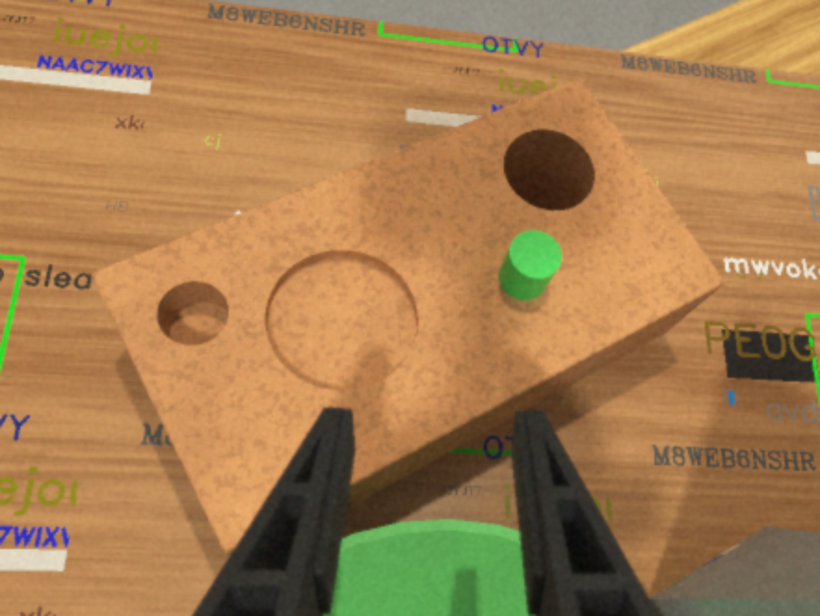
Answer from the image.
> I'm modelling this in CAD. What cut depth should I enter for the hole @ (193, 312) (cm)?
1.4
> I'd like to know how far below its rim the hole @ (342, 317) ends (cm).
0.5
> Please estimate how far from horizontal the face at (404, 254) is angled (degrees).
0
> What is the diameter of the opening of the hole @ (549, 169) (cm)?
2.9
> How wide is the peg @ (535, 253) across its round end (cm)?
1.4
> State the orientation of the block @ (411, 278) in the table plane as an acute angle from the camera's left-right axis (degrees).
29
